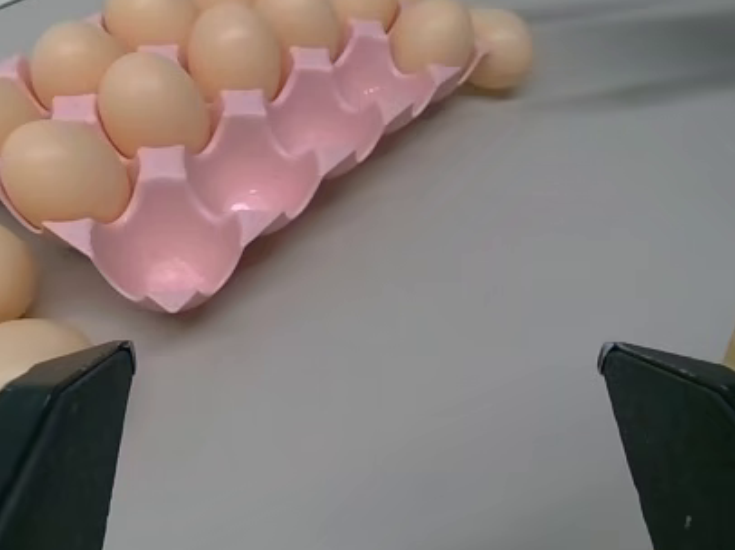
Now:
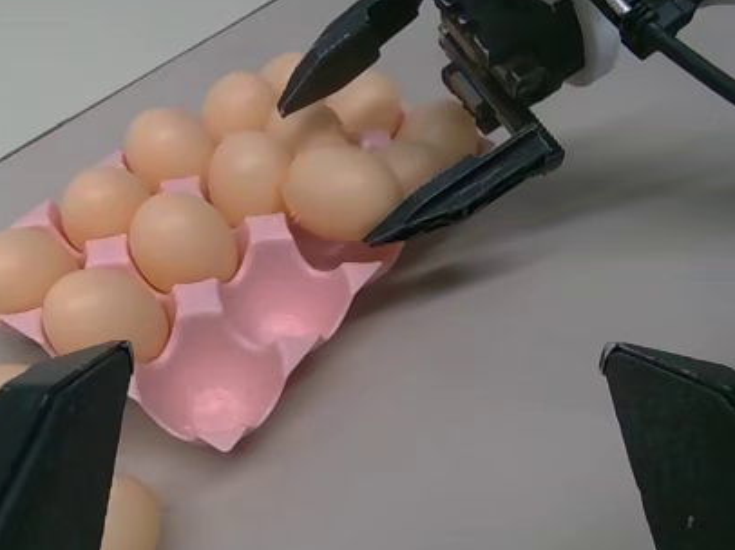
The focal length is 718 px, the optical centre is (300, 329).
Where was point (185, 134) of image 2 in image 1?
[168, 0]
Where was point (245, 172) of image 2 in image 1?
[226, 45]
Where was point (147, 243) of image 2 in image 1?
[116, 103]
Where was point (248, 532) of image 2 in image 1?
[190, 398]
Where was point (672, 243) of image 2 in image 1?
[657, 169]
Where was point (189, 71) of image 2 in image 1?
out of view
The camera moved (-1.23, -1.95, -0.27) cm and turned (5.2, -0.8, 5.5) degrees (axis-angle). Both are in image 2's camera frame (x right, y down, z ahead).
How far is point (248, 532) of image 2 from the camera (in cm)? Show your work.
In image 1: (190, 398)
Lens distortion: small
Without the rotation = (190, 398) rotated by (-5.2, 0.8, -5.5) degrees = (209, 474)
Disparity in y = 474 − 532 = -58 px
Pixels from centre = 474 − 329 = 145 px
Depth = (focal length × move down − pixels from centre × move ahead) ÷ disparity = (718 × (-1.95) − 145 × (-0.27)) ÷ (-58) = (-1400.1 − (-39.15)) ÷ (-58) = -1360.95 ÷ (-58) = 23.5 cm
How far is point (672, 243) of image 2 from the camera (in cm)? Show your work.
In image 1: (657, 169)
Lens distortion: small
Without the rotation = (657, 169) rotated by (-5.2, 0.8, -5.5) degrees = (649, 202)
Disparity in y = 202 − 243 = -41 px
Pixels from centre = 202 − 329 = -127 px
Depth = (focal length × move down − pixels from centre × move ahead) ÷ disparity = (718 × (-1.95) − (-127) × (-0.27)) ÷ (-41) = (-1400.1 − 34.29) ÷ (-41) = -1434.39 ÷ (-41) = 35.0 cm
